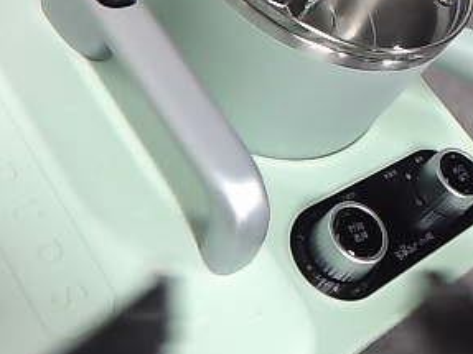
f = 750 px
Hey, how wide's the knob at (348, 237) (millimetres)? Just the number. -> 36
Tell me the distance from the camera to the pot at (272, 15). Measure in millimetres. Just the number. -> 305
